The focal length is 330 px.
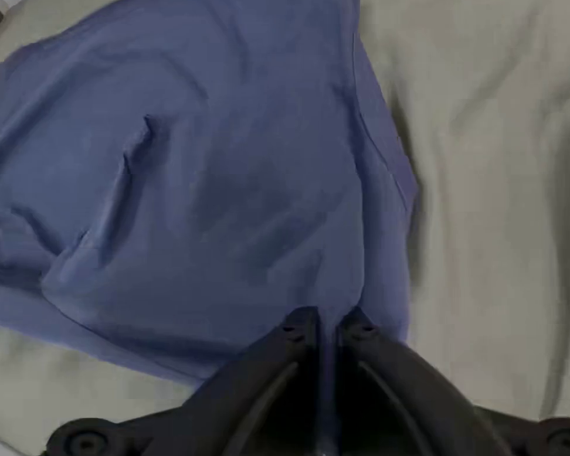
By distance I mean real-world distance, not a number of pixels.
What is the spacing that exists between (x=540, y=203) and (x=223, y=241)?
0.601 feet

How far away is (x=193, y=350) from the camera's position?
0.16 metres

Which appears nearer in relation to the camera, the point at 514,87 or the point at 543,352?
the point at 543,352

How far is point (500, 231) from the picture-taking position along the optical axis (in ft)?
0.52

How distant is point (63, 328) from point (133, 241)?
76 millimetres

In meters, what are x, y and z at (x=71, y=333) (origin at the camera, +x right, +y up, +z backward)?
(-0.130, -0.069, -0.174)

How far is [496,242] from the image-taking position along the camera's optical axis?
0.517ft

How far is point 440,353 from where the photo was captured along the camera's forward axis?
0.15 metres

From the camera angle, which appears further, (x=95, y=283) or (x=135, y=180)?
(x=135, y=180)

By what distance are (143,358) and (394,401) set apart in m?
0.14

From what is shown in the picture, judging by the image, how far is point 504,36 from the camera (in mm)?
208

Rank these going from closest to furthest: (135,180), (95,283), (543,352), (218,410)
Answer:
1. (218,410)
2. (543,352)
3. (95,283)
4. (135,180)

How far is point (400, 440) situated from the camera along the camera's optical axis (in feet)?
0.20

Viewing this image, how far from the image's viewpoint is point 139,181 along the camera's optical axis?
0.20m

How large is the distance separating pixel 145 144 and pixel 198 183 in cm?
6.0

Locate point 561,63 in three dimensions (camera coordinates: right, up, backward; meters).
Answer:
(0.228, 0.129, -0.185)

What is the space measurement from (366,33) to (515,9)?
16.0cm

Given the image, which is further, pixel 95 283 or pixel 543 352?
pixel 95 283

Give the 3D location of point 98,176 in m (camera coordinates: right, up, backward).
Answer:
(-0.137, 0.033, -0.219)

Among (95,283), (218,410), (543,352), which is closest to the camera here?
(218,410)

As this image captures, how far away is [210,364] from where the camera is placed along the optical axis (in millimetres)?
154

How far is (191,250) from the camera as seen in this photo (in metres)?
0.18

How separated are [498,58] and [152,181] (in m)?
0.27
